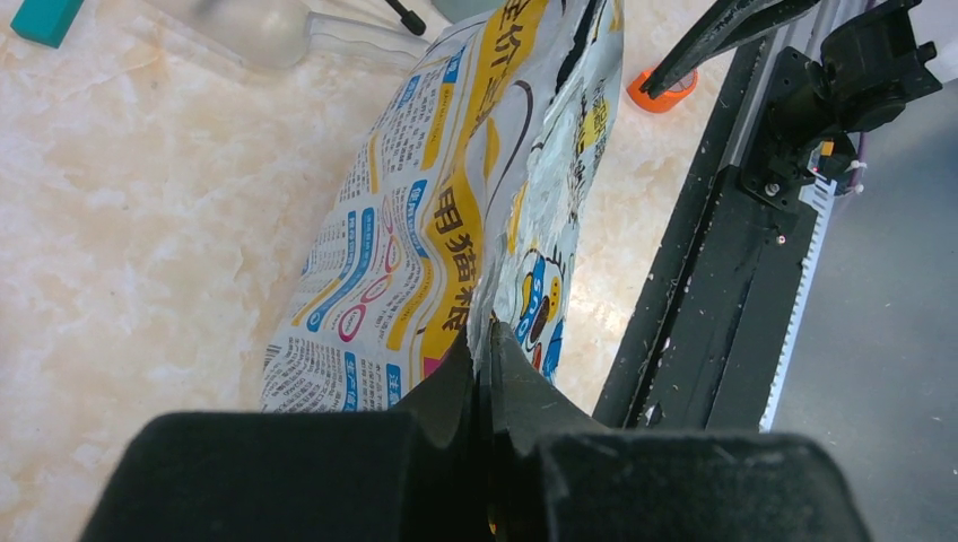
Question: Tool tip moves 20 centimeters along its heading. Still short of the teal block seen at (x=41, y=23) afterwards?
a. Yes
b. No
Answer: a.

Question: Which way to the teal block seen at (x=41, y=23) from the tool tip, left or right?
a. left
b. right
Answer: a.

